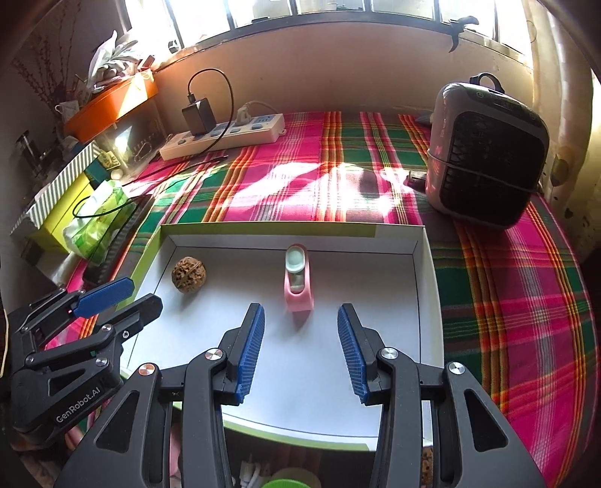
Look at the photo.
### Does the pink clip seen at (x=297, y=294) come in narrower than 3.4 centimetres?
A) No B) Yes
B)

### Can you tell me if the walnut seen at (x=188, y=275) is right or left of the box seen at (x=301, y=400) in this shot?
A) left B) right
A)

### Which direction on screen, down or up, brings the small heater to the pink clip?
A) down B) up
A)

